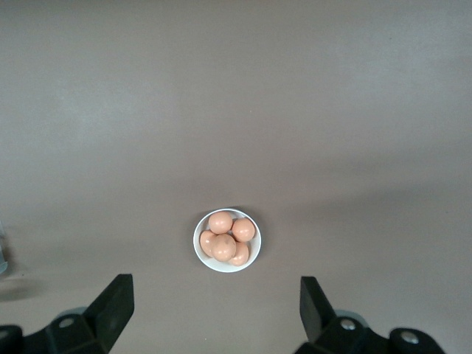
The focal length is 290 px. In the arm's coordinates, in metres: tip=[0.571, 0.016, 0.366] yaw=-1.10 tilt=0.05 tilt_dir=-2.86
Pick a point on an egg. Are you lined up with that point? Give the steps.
Egg: at (223, 245)
Where the gripper would land: (231, 178)
Offset right in the image ≈ -0.013 m
Offset up in the image ≈ -0.097 m
Image right, in the arm's axes = (cos(yaw), sin(yaw)) = (cos(-1.10), sin(-1.10)) = (0.454, -0.891)
Image up, in the arm's axes = (-sin(yaw), cos(yaw)) = (0.891, 0.454)
Move = offset right × image right + offset up × image up = -0.013 × (0.454, -0.891) + (-0.097) × (0.891, 0.454) = (-0.092, -0.032) m
Goal = tip + move = (0.571, 0.016) + (-0.092, -0.032) = (0.479, -0.016) m
Length of the move = √((-0.092)² + (-0.032)²) = 0.097 m
Lined up (within 0.02 m)? 0.097 ≥ 0.02, so no
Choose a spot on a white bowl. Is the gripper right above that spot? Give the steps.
White bowl: at (223, 267)
Where the gripper would land: (231, 178)
Offset right in the image ≈ -0.017 m
Offset up in the image ≈ -0.155 m
Image right, in the arm's axes = (cos(yaw), sin(yaw)) = (cos(-1.10), sin(-1.10)) = (0.454, -0.891)
Image up, in the arm's axes = (-sin(yaw), cos(yaw)) = (0.891, 0.454)
Move = offset right × image right + offset up × image up = -0.017 × (0.454, -0.891) + (-0.155) × (0.891, 0.454) = (-0.146, -0.055) m
Goal = tip + move = (0.571, 0.016) + (-0.146, -0.055) = (0.425, -0.039) m
Length of the move = √((-0.146)² + (-0.055)²) = 0.156 m
Lined up (within 0.02 m)? 0.156 ≥ 0.02, so no
